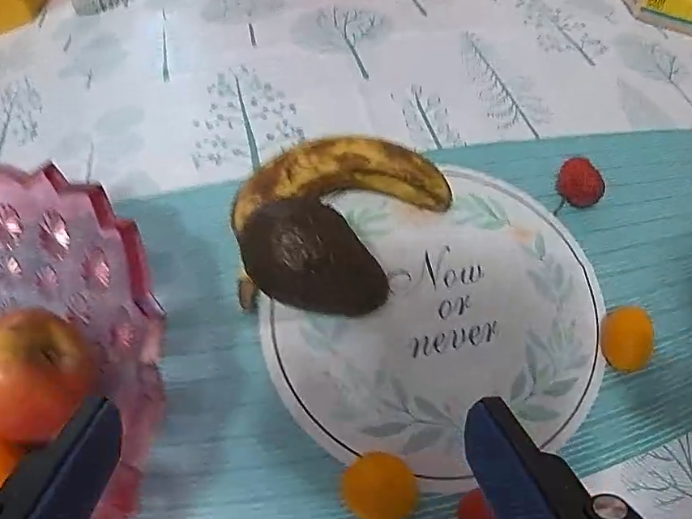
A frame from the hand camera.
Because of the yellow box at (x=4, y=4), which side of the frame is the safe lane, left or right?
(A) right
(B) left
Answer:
A
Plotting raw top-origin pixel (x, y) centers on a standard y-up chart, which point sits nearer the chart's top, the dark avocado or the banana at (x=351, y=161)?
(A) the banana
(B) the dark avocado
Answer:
B
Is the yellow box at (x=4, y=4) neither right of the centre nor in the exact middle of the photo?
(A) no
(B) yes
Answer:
B
